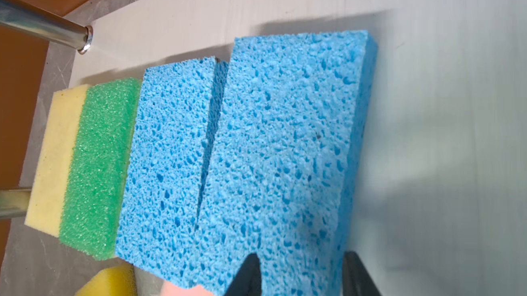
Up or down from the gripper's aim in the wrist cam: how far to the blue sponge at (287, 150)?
1.9 centimetres up
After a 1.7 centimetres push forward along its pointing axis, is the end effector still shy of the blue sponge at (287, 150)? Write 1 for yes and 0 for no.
1
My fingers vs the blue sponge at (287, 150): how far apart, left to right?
0.5 centimetres to the left
